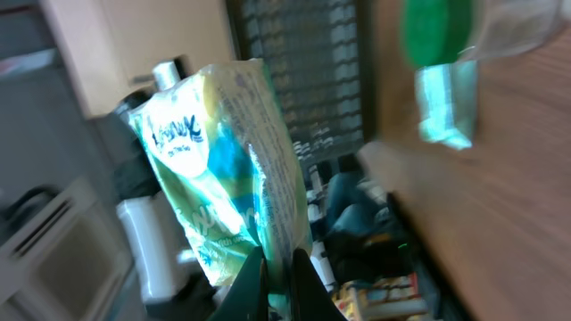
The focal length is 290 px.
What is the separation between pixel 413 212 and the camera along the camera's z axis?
511mm

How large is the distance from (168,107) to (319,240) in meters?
0.474

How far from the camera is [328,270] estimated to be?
1.577 feet

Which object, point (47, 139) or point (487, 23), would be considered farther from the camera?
point (47, 139)

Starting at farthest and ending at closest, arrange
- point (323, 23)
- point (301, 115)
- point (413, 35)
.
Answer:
point (301, 115) → point (323, 23) → point (413, 35)

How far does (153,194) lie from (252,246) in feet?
1.338

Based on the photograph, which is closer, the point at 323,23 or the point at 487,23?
the point at 487,23

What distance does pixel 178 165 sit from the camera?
0.277 feet

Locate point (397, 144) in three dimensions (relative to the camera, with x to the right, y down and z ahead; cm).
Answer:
(21.7, -2.7, 54.6)

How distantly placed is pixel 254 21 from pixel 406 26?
0.345m

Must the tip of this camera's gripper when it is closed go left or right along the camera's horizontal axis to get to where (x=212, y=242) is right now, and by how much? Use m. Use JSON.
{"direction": "left", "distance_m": 0.023}

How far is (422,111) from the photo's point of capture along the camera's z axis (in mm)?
421

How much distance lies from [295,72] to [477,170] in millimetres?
366

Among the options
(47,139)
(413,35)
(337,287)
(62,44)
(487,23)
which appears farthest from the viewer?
(47,139)

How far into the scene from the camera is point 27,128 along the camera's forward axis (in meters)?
2.219

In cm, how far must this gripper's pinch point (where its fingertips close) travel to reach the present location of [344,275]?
42.6

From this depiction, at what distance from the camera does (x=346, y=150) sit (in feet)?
2.137

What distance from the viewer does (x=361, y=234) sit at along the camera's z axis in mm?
521

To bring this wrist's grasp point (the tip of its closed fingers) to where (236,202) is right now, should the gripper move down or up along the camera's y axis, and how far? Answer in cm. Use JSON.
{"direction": "up", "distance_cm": 2.3}

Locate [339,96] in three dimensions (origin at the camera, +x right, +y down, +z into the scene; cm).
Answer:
(11.7, -13.0, 60.0)

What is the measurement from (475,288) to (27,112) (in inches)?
113.94

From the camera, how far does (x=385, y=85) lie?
0.563 metres

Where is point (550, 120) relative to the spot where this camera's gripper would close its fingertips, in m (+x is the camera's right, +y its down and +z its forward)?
(0.201, -0.064, 0.120)

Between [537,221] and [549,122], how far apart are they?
0.276 ft

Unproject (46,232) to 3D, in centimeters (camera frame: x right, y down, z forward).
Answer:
(-155.4, 48.1, 188.6)

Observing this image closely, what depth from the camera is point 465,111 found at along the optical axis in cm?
29.5

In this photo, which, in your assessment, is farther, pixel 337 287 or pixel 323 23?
pixel 323 23
